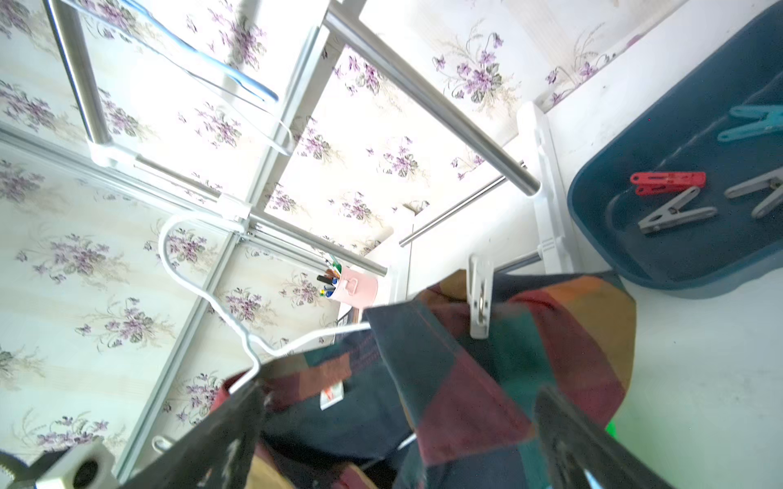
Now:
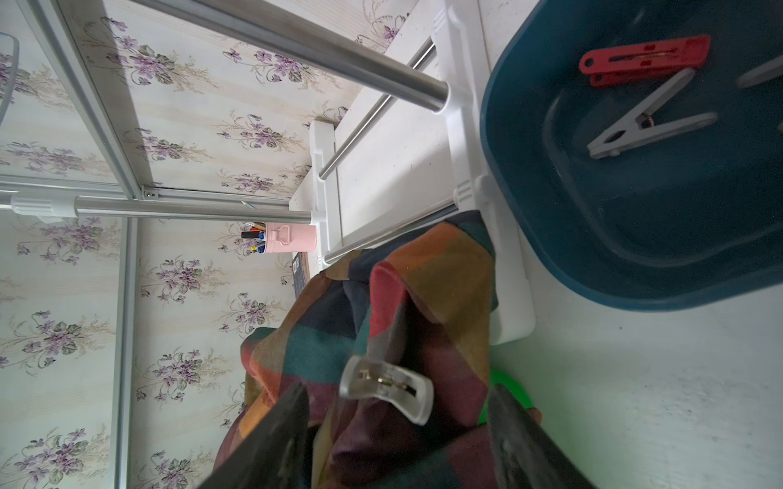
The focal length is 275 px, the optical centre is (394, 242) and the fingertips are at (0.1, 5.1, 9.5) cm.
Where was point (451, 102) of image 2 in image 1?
[541, 192]
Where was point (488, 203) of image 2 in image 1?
[566, 254]
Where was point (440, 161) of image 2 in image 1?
[518, 236]
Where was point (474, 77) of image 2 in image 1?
[554, 183]
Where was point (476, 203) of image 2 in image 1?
[557, 253]
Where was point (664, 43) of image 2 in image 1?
[679, 173]
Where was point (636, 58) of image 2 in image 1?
[664, 179]
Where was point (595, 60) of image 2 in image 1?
[639, 177]
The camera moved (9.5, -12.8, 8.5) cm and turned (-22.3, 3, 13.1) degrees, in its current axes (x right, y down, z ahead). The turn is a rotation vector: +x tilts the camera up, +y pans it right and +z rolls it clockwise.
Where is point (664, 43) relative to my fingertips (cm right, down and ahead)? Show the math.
Match in image 1: (679, 173)
Lens distortion: small
With the camera's turn undone = (679, 173) rotated by (22.3, -3, -13.1) degrees = (677, -33)
Parallax in y = -33 - 43 = -76 px
Pixels from centre = -33 - 242 = -275 px
Depth = (focal length · move down - pixels from centre · move ahead) / parallax = (275 · (-12.8) - (-275) · 8.5) / (-76) = (-3520 - (-2337.5)) / (-76) = -1182.5 / (-76) = 15.6 cm
Right of the camera ≈ 15.4 cm
Down from the camera ≈ -10.6 cm
From the fingertips = (right, down, depth) - fingertips = (15.4, -10.6, 15.6) - (0.1, 5.1, 9.5) = (15.3, -15.7, 6.1) cm
Is that point where the fingertips would close? no
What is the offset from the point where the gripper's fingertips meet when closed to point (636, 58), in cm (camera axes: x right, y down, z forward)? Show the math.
Match in image 1: (664, 179)
Lens distortion: small
With the camera's turn undone = (664, 179) rotated by (22.3, -3, -13.1) degrees = (659, -20)
Parallax in y = -20 - 58 = -78 px
Pixels from centre = -20 - 242 = -262 px
Depth = (focal length · move down - pixels from centre · move ahead) / parallax = (275 · (-12.8) - (-262) · 8.5) / (-78) = (-3520 - (-2227)) / (-78) = -1293 / (-78) = 16.6 cm
Right of the camera ≈ 14.7 cm
Down from the camera ≈ -10.5 cm
From the fingertips = (right, down, depth) - fingertips = (14.7, -10.5, 16.6) - (0.1, 5.1, 9.5) = (14.6, -15.6, 7.1) cm
Is that point where the fingertips would close? no
